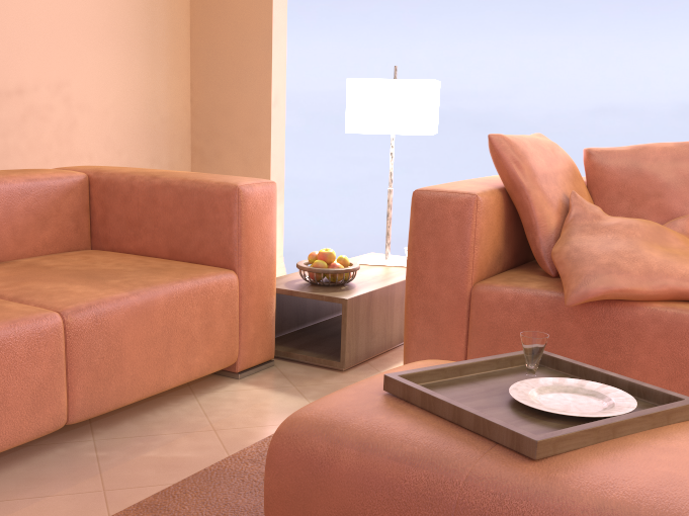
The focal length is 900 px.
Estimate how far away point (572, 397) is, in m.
1.75
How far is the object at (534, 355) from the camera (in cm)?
193.3
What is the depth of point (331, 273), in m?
3.29
